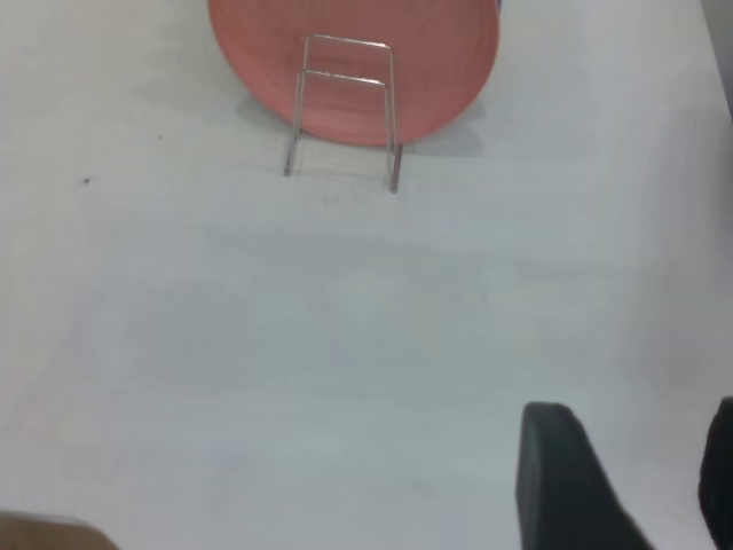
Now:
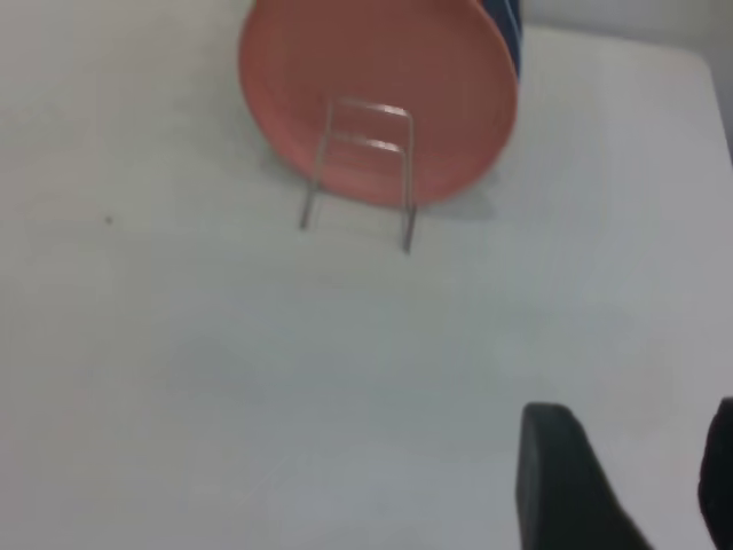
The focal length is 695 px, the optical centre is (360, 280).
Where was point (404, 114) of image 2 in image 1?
[383, 46]
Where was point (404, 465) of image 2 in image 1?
[402, 406]
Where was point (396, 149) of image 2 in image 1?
[377, 83]
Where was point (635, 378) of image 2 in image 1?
[631, 306]
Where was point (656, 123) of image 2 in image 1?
[645, 46]
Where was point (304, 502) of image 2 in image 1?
[303, 448]
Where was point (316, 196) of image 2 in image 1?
[298, 142]
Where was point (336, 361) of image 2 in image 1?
[327, 307]
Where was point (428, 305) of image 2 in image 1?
[419, 245]
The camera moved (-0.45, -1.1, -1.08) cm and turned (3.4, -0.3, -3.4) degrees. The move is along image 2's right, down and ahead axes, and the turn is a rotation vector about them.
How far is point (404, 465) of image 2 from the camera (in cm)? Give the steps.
Match in image 1: (402, 406)
Lens distortion: small
Corrected for the turn = (402, 406) rotated by (-3.4, 0.3, 3.4) degrees = (397, 452)
Disparity in y = 452 − 465 = -13 px
Pixels from centre = 452 − 280 = 172 px
Depth = (focal length × move down − pixels from centre × move ahead) / disparity = (695 × (-1.1) − 172 × (-1.08)) / (-13) = (-764.5 − (-185.76)) / (-13) = -578.74 / (-13) = 44.5 cm
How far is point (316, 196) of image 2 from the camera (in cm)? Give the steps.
Match in image 1: (298, 142)
Lens distortion: small
Corrected for the turn = (298, 142) rotated by (-3.4, 0.3, 3.4) degrees = (309, 181)
Disparity in y = 181 − 196 = -15 px
Pixels from centre = 181 − 280 = -99 px
Depth = (focal length × move down − pixels from centre × move ahead) / disparity = (695 × (-1.1) − (-99) × (-1.08)) / (-15) = (-764.5 − 106.92) / (-15) = -871.42 / (-15) = 58.1 cm
